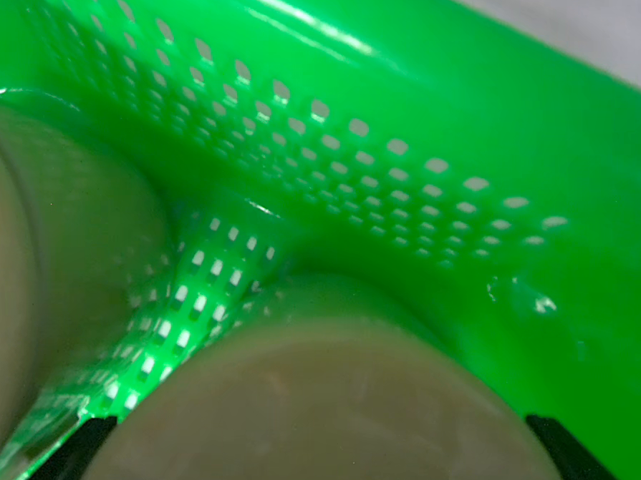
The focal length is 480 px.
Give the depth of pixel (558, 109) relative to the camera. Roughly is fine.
around 6 centimeters

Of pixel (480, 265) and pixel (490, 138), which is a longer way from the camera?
pixel (480, 265)

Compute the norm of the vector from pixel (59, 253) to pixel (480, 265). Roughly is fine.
around 9 centimeters

